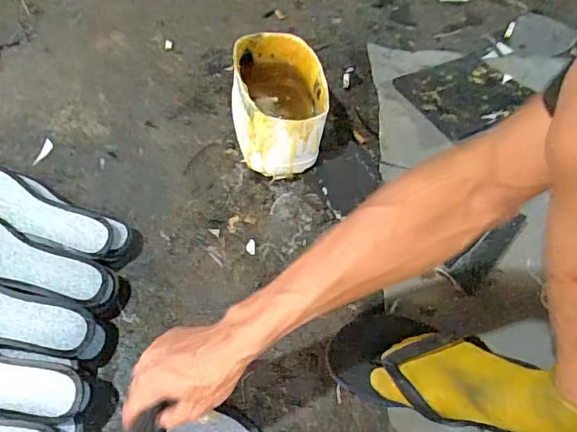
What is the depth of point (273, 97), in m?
0.65
